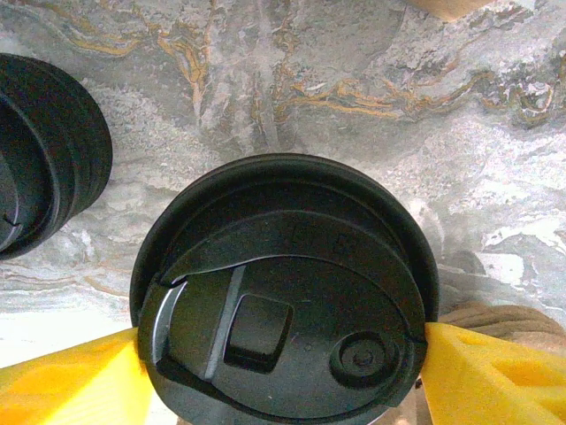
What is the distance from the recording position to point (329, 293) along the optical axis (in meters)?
0.08

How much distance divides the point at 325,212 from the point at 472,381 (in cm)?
4.5

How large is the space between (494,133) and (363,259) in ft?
0.52

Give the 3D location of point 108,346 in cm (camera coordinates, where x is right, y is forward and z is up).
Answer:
(-4.1, 7.9, -3.1)

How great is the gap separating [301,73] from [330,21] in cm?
2.9

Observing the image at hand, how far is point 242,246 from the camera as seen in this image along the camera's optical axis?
3.13 inches

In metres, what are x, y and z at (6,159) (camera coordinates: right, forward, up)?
(-0.104, 0.128, 0.020)

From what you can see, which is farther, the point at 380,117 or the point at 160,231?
the point at 380,117

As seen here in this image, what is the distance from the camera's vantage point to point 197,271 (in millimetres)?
81

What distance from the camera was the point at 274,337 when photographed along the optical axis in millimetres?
88

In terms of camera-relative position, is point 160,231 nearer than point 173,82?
Yes

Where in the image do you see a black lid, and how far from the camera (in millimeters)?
[287,292], 84 millimeters

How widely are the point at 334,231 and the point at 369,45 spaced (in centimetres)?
13.8

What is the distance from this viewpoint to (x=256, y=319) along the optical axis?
87 mm

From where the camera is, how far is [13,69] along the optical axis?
0.486 ft

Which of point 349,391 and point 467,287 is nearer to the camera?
point 349,391

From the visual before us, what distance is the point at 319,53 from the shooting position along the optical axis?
17.9 cm

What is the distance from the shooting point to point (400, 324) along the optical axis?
86 millimetres
